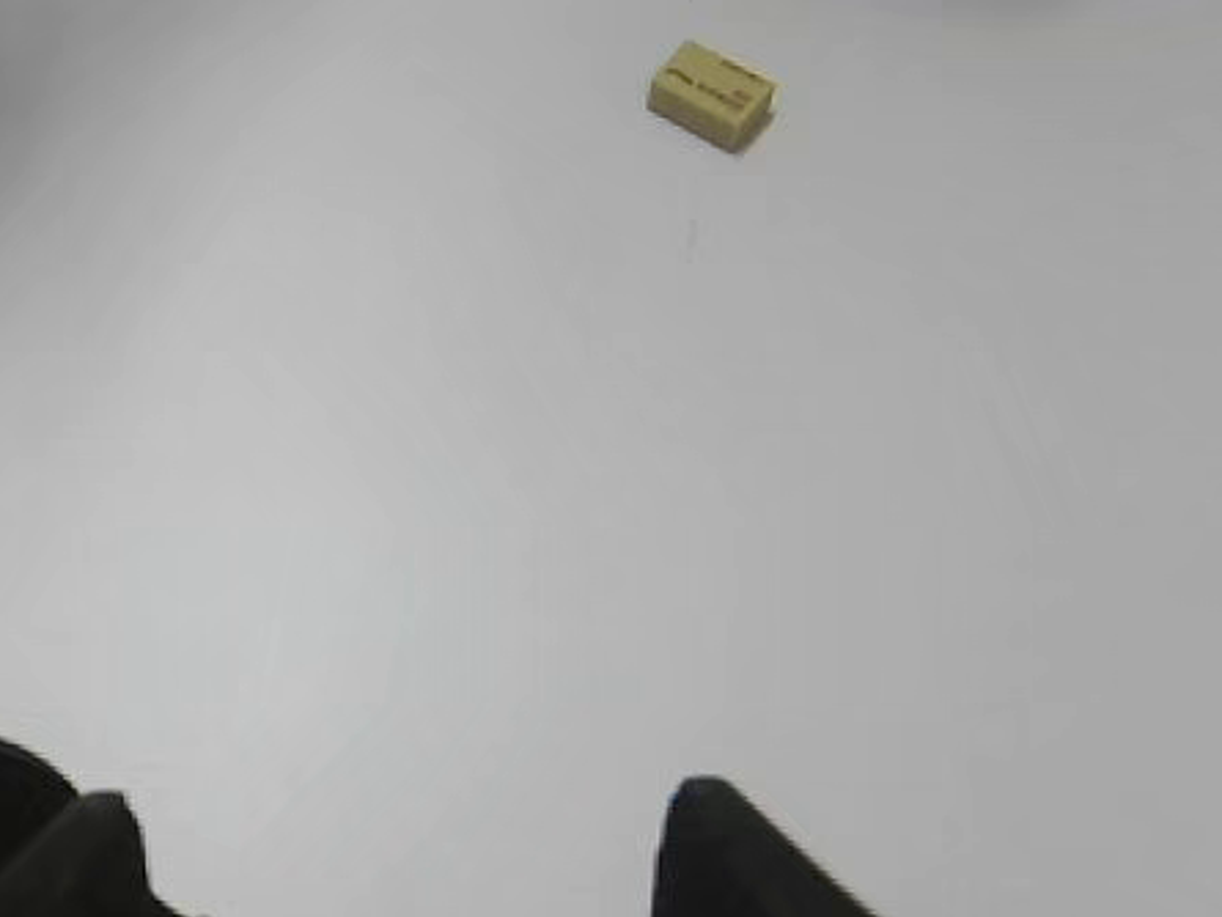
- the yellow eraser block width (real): 0.9 inches
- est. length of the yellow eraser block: 1.3 inches
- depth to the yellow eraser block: 15.6 inches
